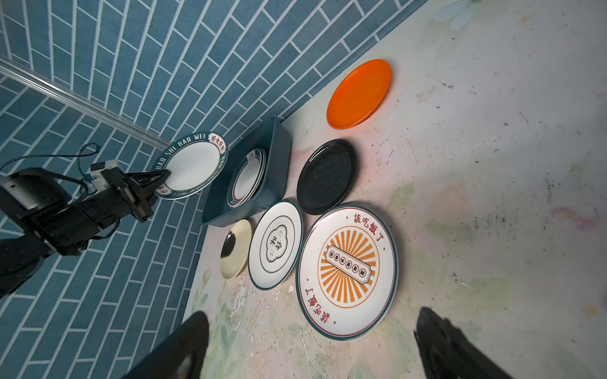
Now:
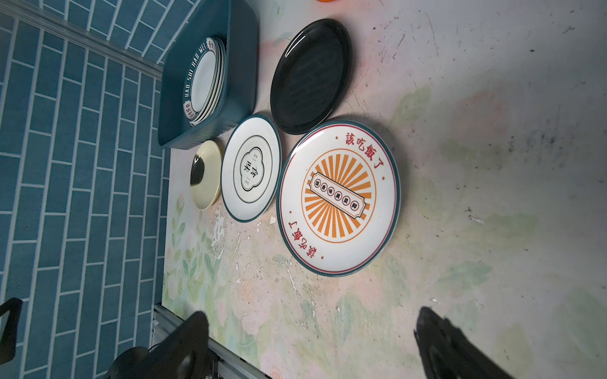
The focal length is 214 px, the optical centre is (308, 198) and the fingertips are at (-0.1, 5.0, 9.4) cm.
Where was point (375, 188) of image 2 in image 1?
[378, 257]
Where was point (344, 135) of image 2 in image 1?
[353, 216]
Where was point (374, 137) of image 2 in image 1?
[375, 217]
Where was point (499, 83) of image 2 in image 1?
[460, 181]
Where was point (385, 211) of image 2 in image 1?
[387, 276]
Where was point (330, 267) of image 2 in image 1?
[342, 330]
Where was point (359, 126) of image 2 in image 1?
[364, 209]
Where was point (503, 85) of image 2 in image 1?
[463, 183]
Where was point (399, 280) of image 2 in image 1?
[405, 344]
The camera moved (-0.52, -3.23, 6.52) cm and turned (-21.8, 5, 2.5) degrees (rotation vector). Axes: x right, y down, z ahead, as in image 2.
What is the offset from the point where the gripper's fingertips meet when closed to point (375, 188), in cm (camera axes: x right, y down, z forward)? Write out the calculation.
Same point in image 1: (378, 257)
Lens distortion: small
Corrected for the turn = (378, 257) rotated by (21.8, -5, -2.5) degrees = (357, 171)
Shift in x = 357 - 375 = -18 px
Pixels from centre = 357 - 308 = 49 px
Depth = (focal length × move right - pixels from centre × move ahead) / shift = (214 × (-0.52) - 49 × 6.52) / (-18) = (-111.28 - 319.48) / (-18) = -430.76 / (-18) = 23.9 cm
Right of the camera = (x - centre x) × depth / focal length = (375 - 308) × 23.9 / 214 = 7.5 cm
Down from the camera = (y - centre y) × depth / focal length = (188 - 198) × 23.9 / 214 = -1.1 cm
Offset = (right, down, depth) - fingertips = (7.5, -1.1, 23.9) - (-0.1, 5.0, 9.4) = (7.6, -6.1, 14.5) cm
Would the fingertips close on that exact spot? no
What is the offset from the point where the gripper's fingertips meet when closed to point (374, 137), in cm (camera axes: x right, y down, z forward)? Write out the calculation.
Same point in image 1: (375, 217)
Lens distortion: small
Corrected for the turn = (375, 217) rotated by (21.8, -5, -2.5) degrees = (356, 132)
Shift in x = 356 - 374 = -18 px
Pixels from centre = 356 - 308 = 48 px
Depth = (focal length × move right - pixels from centre × move ahead) / shift = (214 × (-0.52) - 48 × 6.52) / (-18) = (-111.28 - 312.96) / (-18) = -424.24 / (-18) = 23.6 cm
Right of the camera ≈ 7.3 cm
Down from the camera ≈ -6.3 cm
Offset = (right, down, depth) - fingertips = (7.3, -6.3, 23.6) - (-0.1, 5.0, 9.4) = (7.4, -11.3, 14.2) cm
Would the fingertips close on that exact spot? no
